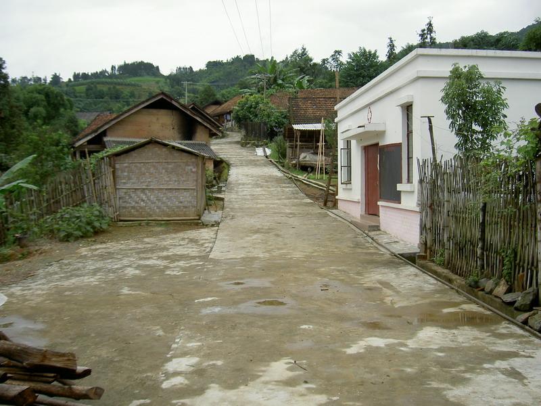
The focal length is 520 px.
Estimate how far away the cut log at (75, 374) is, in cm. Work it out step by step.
Edge pixels: (62, 378), (91, 368)
Actual span ≈ 20.5 cm
Span in pixels = √((91 - 62)² + (378 - 368)²) = 31 px
Distance = focal length × actual span / span in pixels = 520 × 20.5 / 31 = 343.9 cm
